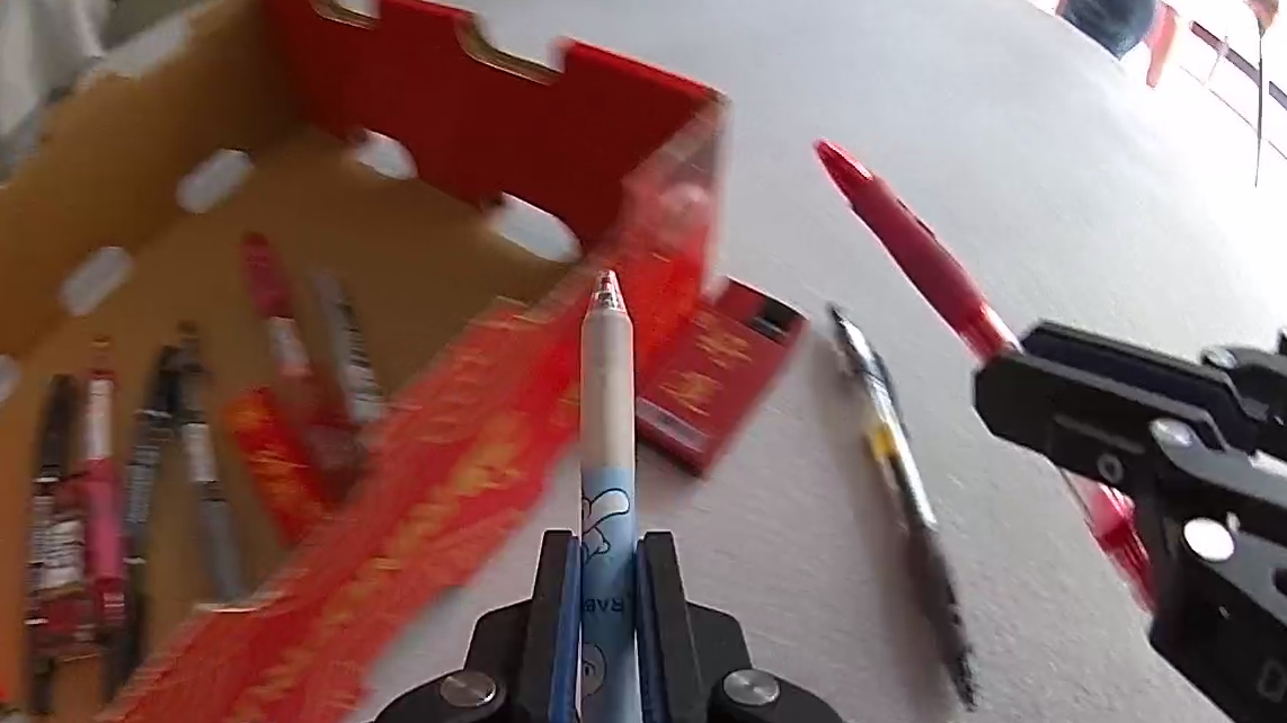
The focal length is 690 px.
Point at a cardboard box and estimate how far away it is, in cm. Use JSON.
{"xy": [352, 515], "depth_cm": 12.5}
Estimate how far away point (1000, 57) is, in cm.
35.1
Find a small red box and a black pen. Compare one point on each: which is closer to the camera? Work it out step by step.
Small red box: at (712, 380), depth ≈ 21.5 cm
Black pen: at (904, 492), depth ≈ 19.4 cm
Comparison: 19.4 < 21.5
Closer: black pen
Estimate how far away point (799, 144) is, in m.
0.293
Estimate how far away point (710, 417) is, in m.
0.207
